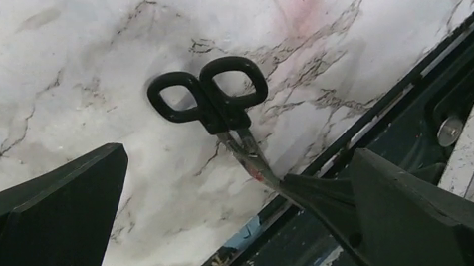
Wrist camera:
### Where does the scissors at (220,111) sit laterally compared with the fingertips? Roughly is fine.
Best guess: 10 mm to the left.

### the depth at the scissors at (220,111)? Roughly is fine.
214 mm.

